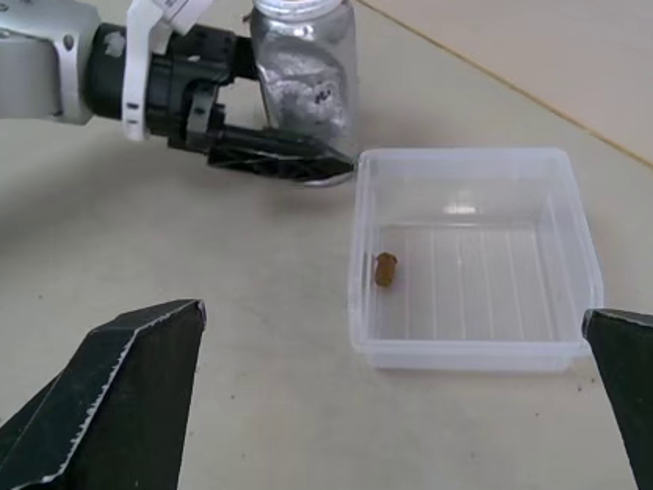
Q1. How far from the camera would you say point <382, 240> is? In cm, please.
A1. 32.4 cm

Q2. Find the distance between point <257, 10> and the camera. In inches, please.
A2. 12.4 in

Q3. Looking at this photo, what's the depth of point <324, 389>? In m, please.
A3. 0.270 m

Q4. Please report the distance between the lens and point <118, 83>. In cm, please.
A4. 31.0 cm

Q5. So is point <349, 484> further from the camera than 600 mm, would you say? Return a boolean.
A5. False

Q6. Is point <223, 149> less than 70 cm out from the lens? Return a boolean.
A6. True

